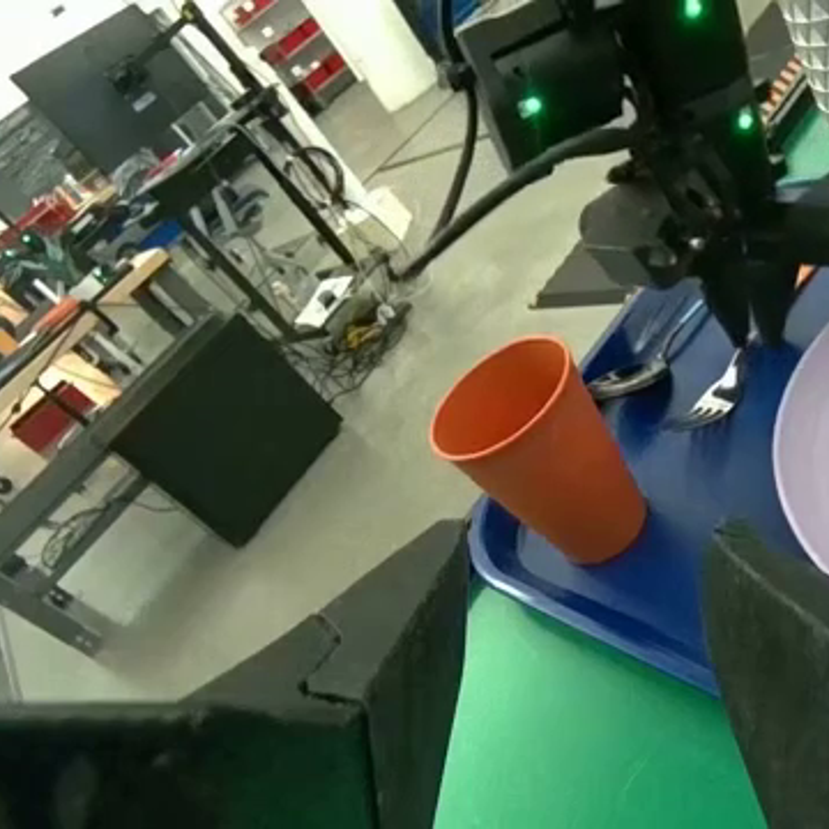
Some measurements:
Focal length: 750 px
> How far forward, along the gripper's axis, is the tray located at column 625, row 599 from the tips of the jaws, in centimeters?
Looks like 22.9 cm.
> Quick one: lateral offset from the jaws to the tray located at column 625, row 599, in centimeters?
That's 4.5 cm right.
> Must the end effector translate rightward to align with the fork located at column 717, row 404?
yes
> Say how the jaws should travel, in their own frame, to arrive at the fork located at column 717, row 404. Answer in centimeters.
Move the gripper 10.7 cm right, 8.5 cm down and 32.0 cm forward.
